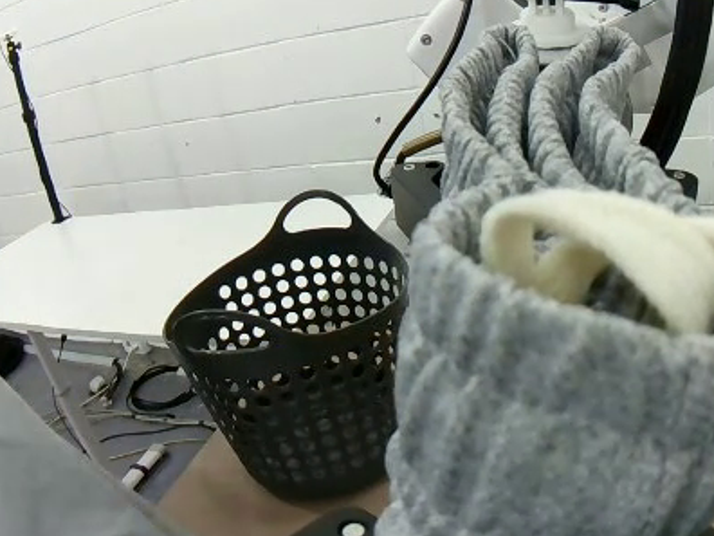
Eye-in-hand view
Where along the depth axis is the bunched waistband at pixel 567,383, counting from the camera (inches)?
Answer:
2.5
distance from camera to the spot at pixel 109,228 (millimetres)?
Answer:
1605
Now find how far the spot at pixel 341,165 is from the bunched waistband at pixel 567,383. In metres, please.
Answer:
1.830
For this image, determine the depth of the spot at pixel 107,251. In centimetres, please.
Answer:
145.2
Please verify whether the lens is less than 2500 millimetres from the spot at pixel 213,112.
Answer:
yes
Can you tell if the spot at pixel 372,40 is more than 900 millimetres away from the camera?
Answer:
yes
